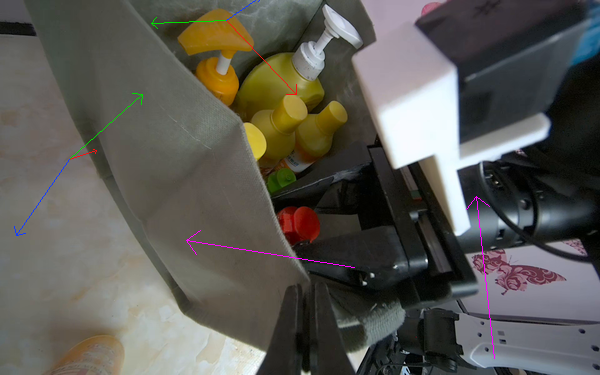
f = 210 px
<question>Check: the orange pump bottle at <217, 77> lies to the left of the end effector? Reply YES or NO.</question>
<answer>YES</answer>
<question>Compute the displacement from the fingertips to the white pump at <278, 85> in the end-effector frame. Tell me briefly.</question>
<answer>Estimate: 2.8 centimeters left, 7.0 centimeters up and 21.1 centimeters forward.</answer>
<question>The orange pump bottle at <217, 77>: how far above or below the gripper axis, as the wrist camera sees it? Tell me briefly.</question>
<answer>Just 8.0 centimeters up.</answer>
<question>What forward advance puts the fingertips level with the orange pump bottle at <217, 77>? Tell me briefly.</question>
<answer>Approx. 13.3 centimeters.</answer>
